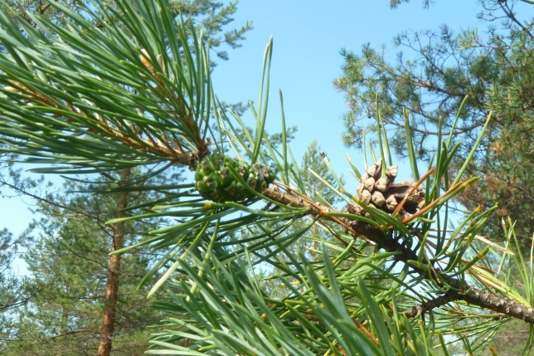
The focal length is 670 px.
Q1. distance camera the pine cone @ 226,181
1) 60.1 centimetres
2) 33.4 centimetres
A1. 2

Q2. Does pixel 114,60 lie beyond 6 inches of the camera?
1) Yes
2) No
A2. 1

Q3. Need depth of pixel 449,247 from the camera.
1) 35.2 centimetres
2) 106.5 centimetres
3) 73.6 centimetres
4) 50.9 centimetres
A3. 1

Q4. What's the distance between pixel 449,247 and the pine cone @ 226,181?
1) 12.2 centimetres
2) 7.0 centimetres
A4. 1

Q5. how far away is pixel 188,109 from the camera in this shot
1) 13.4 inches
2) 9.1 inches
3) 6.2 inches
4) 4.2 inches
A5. 1

